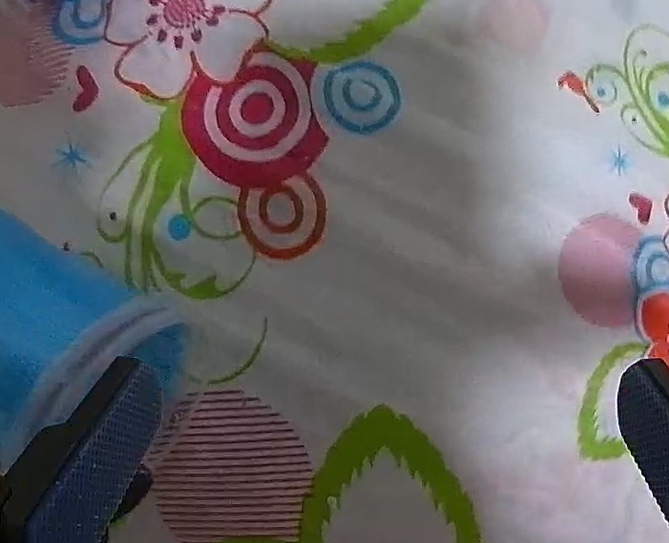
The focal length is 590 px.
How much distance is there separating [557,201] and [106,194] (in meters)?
0.157

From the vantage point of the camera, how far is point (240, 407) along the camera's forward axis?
7.38 inches

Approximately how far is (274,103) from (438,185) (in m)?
0.063

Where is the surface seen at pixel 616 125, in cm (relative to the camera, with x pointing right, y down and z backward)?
(9.6, -4.8, -17.9)

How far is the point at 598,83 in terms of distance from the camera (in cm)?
18.1

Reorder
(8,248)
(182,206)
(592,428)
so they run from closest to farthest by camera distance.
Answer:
(8,248), (592,428), (182,206)

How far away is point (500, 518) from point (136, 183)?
0.167 m

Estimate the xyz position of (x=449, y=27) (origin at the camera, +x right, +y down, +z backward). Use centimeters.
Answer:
(4.0, -8.5, -19.0)

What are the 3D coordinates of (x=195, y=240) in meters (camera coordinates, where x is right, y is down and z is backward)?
(-0.047, -0.010, -0.195)

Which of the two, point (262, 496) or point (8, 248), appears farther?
point (262, 496)

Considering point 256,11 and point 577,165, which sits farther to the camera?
point 256,11

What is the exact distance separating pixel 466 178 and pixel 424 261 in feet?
0.098

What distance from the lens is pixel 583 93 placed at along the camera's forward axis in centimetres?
18.2

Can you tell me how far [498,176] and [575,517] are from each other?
4.58 inches

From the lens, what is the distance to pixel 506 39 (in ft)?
0.613

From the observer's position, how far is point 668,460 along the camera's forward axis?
0.290 ft

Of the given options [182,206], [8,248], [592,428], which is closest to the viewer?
[8,248]

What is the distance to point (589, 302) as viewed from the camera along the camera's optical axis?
175 mm

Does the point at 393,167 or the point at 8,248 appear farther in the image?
the point at 393,167

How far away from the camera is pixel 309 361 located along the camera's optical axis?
186 millimetres

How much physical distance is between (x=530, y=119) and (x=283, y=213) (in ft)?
0.288

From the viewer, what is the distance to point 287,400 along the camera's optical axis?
0.609ft

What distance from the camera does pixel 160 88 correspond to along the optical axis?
202mm
